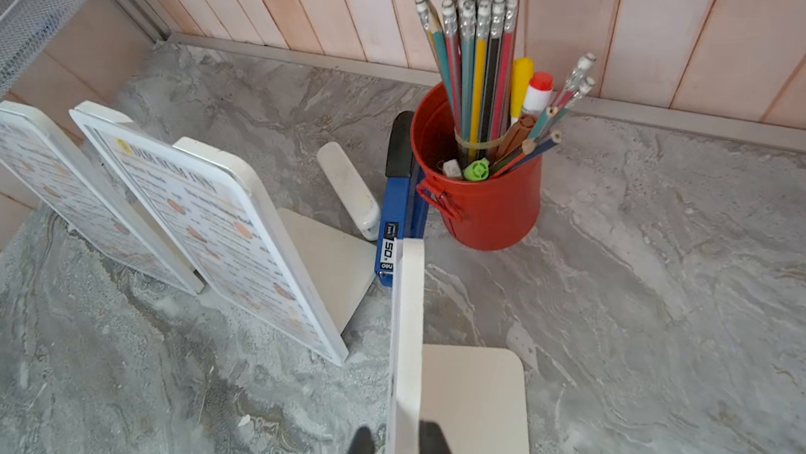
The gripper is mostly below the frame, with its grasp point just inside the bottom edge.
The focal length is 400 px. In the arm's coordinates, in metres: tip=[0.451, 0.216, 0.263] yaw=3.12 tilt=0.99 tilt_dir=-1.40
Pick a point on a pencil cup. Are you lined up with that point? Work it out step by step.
Pencil cup: pixel (489, 212)
Spot straight below the gripper: (402, 448)
Offset right in the picture ≈ 0.019 m
Offset up in the picture ≈ 0.149 m
Picture right, in the arm's axes = (cos(yaw), sin(yaw)) = (cos(3.12), sin(3.12)) = (-1.000, 0.022)
Picture up, in the arm's axes = (-sin(yaw), cos(yaw)) = (-0.022, -1.000)
Move = offset right × picture right + offset up × picture up = 0.019 × (-1.000, 0.022) + 0.149 × (-0.022, -1.000) = (-0.022, -0.149) m
Target = tip + move = (0.451, 0.216) + (-0.022, -0.149) = (0.429, 0.067) m
Distance to move = √((-0.022)² + (-0.149)²) = 0.151 m
Lined up (within 0.02 m)? 0.151 ≥ 0.02, so no
